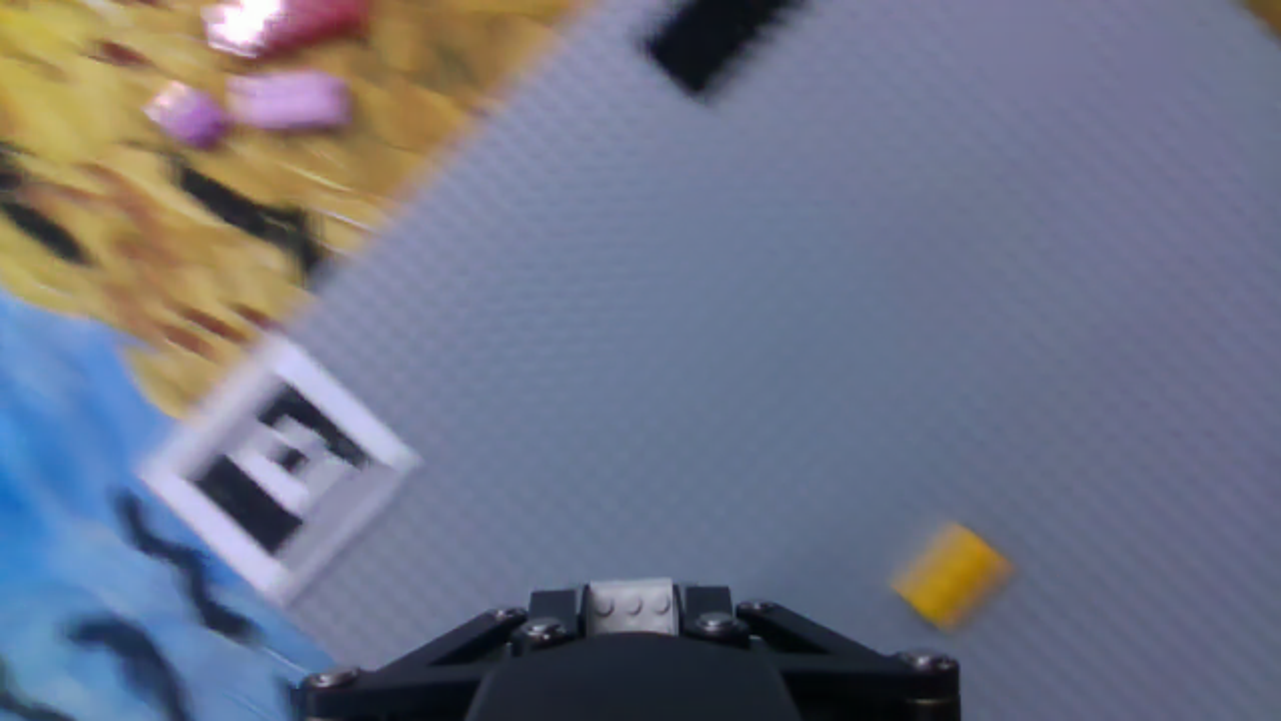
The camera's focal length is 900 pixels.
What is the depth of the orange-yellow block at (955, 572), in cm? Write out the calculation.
Real span ~ 3.3 cm
Edge pixels: (917, 611), (985, 543)
Apparent span = sqrt((985 - 917)**2 + (611 - 543)**2) = 96 px
Depth = focal length * real span / apparent span = 900 * 3.3 / 96 = 30.9 cm
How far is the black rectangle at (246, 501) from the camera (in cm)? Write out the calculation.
Real span ~ 3.8 cm
Edge pixels: (210, 467), (287, 539)
Apparent span = sqrt((287 - 210)**2 + (539 - 467)**2) = 105 px
Depth = focal length * real span / apparent span = 900 * 3.8 / 105 = 32.6 cm
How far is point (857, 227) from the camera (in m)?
0.319
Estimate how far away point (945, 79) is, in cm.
31.9
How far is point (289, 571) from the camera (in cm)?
32.1
